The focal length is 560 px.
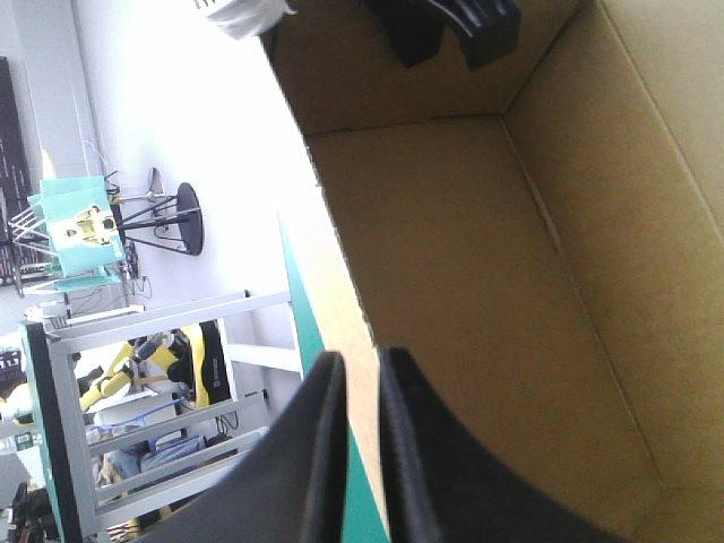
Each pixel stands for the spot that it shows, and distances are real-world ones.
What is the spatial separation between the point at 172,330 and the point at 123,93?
213.8 cm

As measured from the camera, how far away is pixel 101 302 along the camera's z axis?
17.857 feet

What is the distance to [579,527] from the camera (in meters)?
0.059

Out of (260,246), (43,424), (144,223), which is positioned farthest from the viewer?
(144,223)

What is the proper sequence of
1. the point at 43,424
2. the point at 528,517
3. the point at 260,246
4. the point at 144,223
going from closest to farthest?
the point at 528,517
the point at 43,424
the point at 260,246
the point at 144,223

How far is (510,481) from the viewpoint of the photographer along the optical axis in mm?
71

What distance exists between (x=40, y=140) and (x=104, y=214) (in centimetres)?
192.7

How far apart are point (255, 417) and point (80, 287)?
1.391 meters

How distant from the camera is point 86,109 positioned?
4878mm

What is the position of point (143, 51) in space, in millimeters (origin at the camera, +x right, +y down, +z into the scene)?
(-1528, -1362, 4016)

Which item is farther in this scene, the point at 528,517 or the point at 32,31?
the point at 32,31

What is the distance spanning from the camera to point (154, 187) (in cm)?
420.5

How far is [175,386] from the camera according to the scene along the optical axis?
3.720 meters

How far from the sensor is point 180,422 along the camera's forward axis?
3.131m

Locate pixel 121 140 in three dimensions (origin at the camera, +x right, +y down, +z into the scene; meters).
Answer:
(-2.014, -0.869, 4.807)

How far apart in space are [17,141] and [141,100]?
1.255m

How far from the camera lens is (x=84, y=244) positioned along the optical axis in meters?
3.280

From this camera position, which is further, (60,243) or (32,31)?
(32,31)

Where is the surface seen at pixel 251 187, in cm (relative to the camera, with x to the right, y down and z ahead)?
(-53.3, -27.8, 280.5)

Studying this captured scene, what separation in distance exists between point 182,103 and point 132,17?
1.122 m

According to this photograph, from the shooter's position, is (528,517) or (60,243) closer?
(528,517)

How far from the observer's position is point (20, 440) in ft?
6.853

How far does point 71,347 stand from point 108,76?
12.246ft
